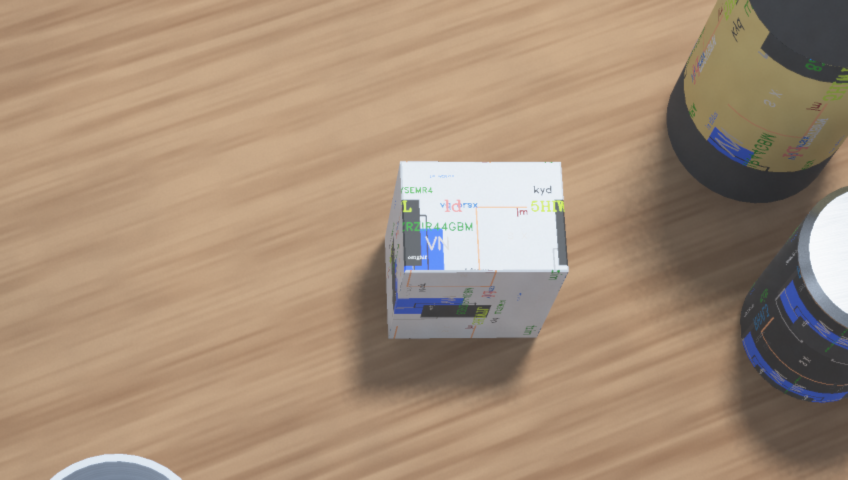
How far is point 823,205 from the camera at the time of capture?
817 mm

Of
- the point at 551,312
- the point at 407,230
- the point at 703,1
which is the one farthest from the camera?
the point at 703,1

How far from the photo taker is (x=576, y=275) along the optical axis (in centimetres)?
91.1

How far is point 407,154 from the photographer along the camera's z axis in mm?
926

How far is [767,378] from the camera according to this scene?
89.2cm

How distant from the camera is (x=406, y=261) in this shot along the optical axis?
803 millimetres

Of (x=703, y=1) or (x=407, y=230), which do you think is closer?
(x=407, y=230)

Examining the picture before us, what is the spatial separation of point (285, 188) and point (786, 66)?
259 mm

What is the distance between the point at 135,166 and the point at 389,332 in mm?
154

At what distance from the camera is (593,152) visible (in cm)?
93.6

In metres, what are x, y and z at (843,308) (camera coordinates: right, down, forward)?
(0.184, 0.030, 0.798)

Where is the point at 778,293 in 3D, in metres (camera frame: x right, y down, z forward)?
(0.163, 0.025, 0.840)

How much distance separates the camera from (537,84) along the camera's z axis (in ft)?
3.107

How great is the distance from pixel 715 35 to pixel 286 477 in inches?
11.36

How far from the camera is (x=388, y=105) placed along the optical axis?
93.5cm

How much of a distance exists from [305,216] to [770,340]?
0.772 feet

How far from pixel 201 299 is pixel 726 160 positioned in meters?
0.267

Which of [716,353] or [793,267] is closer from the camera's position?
[793,267]

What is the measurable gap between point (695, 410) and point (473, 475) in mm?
115

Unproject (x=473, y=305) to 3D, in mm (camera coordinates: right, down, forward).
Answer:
(23, 30, 847)

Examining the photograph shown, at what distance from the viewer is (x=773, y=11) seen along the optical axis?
78.1 centimetres

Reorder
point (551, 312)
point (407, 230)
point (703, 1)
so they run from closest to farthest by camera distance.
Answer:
point (407, 230) → point (551, 312) → point (703, 1)
